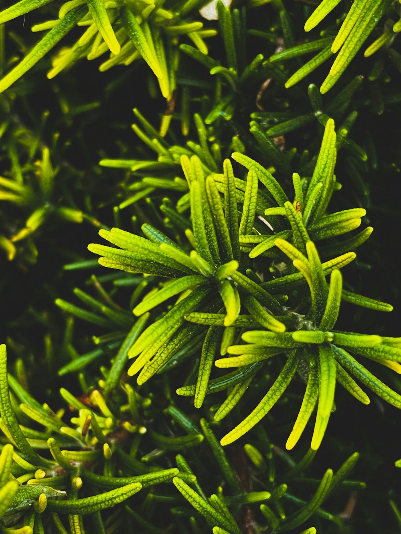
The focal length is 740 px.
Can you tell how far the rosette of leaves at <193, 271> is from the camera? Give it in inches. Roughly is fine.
I'd say 6 inches.
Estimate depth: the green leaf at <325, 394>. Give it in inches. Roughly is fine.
It's 6 inches away.
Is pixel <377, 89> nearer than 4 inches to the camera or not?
no
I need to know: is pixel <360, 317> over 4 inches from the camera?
yes
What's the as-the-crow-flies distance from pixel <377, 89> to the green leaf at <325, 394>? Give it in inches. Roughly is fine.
About 4 inches.
